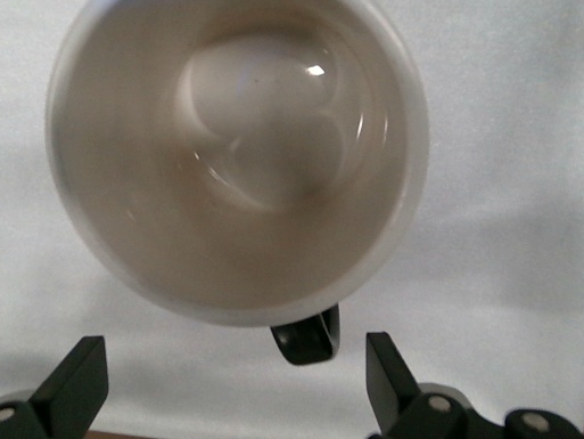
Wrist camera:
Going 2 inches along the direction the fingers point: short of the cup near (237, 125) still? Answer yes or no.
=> no
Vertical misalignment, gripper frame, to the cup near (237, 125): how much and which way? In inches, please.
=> up by 3.1
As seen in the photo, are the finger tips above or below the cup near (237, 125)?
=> below
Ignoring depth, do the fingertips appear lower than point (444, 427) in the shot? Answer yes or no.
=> no
